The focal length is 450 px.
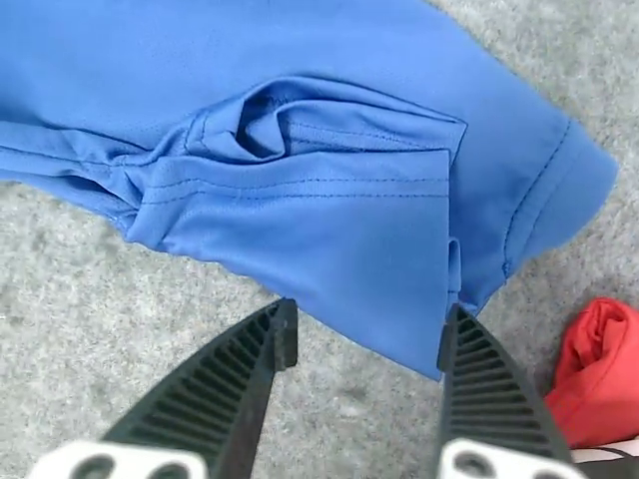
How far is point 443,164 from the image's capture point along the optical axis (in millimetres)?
167

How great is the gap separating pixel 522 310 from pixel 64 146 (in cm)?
19.8

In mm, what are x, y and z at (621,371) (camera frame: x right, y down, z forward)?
(117, 53, 181)

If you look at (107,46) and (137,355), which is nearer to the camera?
(107,46)

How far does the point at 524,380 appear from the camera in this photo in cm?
9.5

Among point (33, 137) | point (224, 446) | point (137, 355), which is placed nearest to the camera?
point (224, 446)

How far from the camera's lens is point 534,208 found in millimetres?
173

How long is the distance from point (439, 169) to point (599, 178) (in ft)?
0.197

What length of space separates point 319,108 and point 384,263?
0.063 m

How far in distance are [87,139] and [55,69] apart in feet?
0.097

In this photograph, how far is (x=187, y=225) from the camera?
16.4cm

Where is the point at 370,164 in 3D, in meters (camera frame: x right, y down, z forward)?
(0.015, -0.028, 0.166)

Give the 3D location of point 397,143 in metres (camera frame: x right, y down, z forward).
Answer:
(0.026, -0.036, 0.169)

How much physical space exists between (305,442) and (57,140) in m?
0.161

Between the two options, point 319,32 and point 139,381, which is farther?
point 139,381

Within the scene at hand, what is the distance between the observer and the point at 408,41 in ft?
0.552

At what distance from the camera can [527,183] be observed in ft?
0.563

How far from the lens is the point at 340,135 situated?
0.168 meters

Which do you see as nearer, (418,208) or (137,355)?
(418,208)

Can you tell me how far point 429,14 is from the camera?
0.169 metres

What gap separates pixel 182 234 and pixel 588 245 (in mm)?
176

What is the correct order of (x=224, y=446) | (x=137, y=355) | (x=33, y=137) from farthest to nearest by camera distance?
1. (x=137, y=355)
2. (x=33, y=137)
3. (x=224, y=446)

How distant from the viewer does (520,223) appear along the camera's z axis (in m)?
0.175
